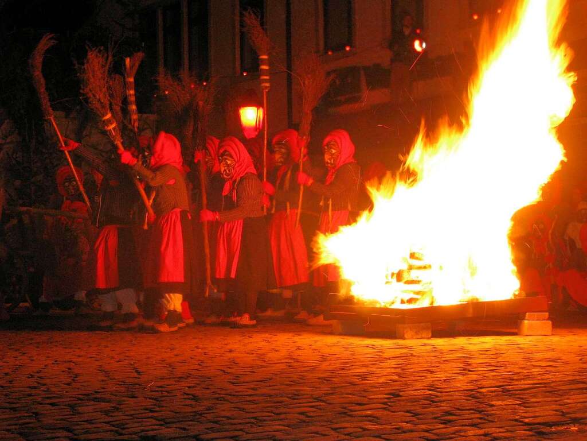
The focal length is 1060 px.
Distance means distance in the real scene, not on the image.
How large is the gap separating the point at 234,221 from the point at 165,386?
4.68 meters

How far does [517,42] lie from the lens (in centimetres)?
1259

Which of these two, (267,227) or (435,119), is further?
(435,119)

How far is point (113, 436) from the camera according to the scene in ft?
18.7

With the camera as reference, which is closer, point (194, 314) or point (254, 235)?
point (254, 235)

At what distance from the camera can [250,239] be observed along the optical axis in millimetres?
11953

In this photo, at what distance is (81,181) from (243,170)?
300 cm

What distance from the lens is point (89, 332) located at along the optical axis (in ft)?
38.7

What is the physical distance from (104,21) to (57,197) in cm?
1328

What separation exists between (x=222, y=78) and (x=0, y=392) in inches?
719

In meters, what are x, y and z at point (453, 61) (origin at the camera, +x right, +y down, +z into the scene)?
(2.78, -2.77, 18.48)

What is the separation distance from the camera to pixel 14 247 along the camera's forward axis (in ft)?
50.3

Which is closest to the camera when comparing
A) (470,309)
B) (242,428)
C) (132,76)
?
(242,428)

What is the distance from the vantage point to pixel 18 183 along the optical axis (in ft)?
64.7

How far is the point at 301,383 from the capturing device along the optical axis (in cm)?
735

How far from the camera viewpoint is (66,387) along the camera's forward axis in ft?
24.8

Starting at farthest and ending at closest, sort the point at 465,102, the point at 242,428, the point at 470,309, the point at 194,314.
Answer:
the point at 465,102 > the point at 194,314 > the point at 470,309 > the point at 242,428

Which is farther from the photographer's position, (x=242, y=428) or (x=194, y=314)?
(x=194, y=314)

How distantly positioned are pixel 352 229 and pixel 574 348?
12.1 feet

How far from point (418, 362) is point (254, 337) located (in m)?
2.75

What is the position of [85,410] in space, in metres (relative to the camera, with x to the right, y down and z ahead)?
(-1.29, 1.17, 6.56)

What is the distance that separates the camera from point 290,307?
1409cm

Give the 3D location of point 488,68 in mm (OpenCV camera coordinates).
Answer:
(2345, -1821, 12758)
